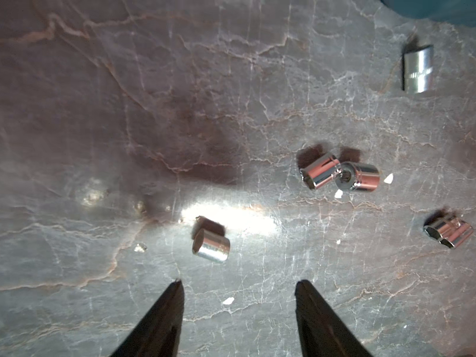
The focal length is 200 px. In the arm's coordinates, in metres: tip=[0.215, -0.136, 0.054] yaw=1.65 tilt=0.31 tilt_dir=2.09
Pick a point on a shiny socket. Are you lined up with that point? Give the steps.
Shiny socket: pixel (211, 246)
Where the gripper would land: (224, 246)
Gap right in the picture: about -0.008 m
Gap up in the picture: about 0.003 m
Picture right, in the arm's axes = (cos(yaw), sin(yaw)) = (cos(1.65), sin(1.65)) = (-0.079, 0.997)
Picture up, in the arm's axes = (-sin(yaw), cos(yaw)) = (-0.997, -0.079)
Move = gap right * picture right + gap up * picture up = -0.008 * (-0.079, 0.997) + 0.003 * (-0.997, -0.079) = (-0.002, -0.008) m
New position = tip + move = (0.215, -0.136) + (-0.002, -0.008) = (0.213, -0.144) m
Distance to move = sqrt((-0.002)^2 + (-0.008)^2) = 0.008 m
Lined up (within 0.02 m)? 0.008 < 0.02, so yes
